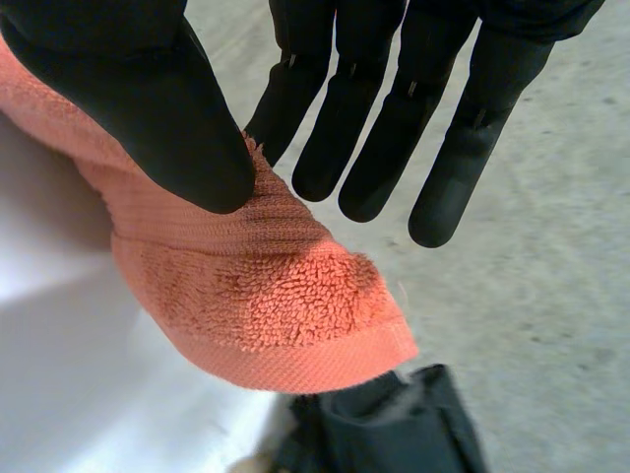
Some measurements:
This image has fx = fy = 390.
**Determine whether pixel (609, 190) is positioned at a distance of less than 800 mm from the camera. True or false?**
True.

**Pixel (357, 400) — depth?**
Roughly 26.7 cm.

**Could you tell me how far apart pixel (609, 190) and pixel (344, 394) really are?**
Roughly 47.7 cm.

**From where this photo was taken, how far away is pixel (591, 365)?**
Roughly 55.4 cm.

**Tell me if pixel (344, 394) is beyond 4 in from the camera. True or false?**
True.

